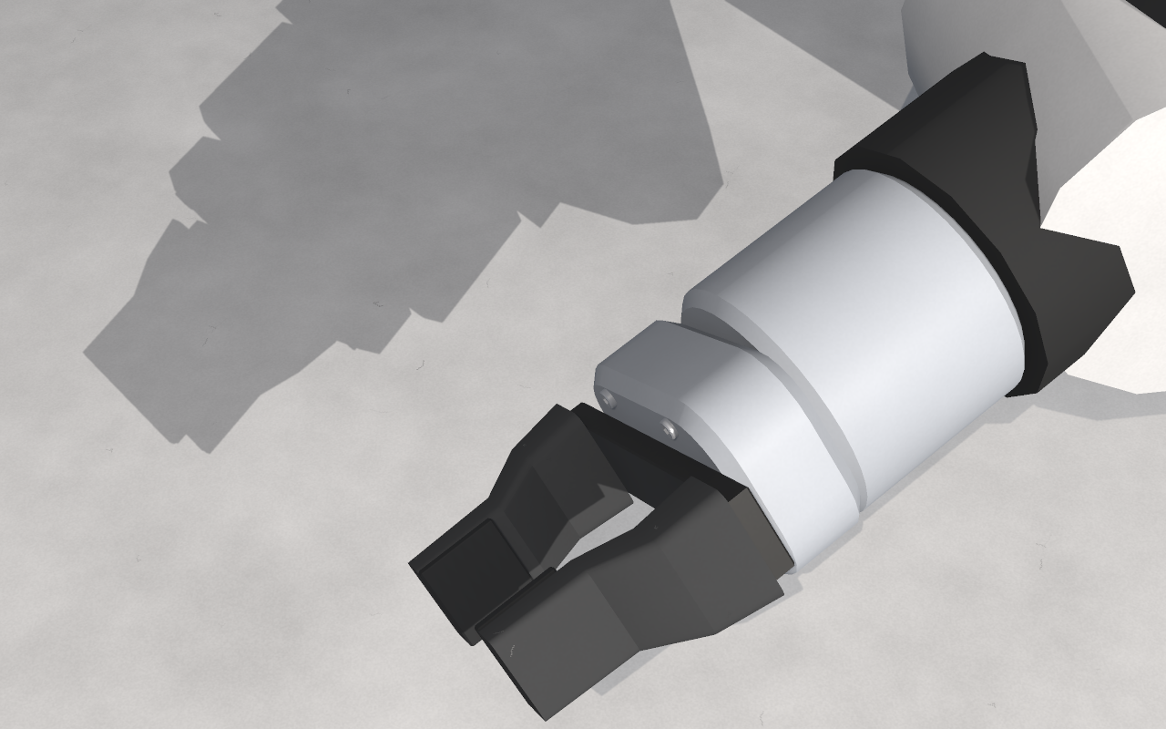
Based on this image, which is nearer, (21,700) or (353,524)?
(21,700)

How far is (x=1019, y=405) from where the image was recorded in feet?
1.91

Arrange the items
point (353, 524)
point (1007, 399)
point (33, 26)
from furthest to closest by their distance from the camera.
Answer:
1. point (33, 26)
2. point (1007, 399)
3. point (353, 524)

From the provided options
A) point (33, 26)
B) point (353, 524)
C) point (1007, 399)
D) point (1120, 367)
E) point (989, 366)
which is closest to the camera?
point (989, 366)

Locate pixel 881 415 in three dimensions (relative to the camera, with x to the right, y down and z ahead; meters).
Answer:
(0.065, 0.011, 0.381)

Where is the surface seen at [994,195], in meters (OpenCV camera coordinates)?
(0.090, -0.037, 0.386)

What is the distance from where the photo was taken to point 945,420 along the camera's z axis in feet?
1.29

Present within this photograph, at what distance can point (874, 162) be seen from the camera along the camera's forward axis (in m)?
0.41

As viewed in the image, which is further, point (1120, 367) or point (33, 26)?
point (33, 26)

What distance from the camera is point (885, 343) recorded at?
0.38 metres

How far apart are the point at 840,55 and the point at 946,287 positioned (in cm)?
36.4

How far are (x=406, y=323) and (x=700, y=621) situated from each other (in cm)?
27.8

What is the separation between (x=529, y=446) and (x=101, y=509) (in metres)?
0.19

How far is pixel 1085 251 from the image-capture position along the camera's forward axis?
0.39 meters

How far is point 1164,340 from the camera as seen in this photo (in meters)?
0.42

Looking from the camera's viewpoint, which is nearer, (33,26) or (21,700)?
(21,700)

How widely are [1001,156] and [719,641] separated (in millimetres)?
188

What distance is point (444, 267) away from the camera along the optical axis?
2.089ft

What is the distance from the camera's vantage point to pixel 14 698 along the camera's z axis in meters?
0.50

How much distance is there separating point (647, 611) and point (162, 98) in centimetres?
42.6

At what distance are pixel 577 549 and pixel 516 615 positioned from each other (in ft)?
0.59

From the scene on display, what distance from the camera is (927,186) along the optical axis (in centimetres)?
39.1

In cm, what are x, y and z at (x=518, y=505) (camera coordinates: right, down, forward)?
(-1.5, 3.3, 41.5)
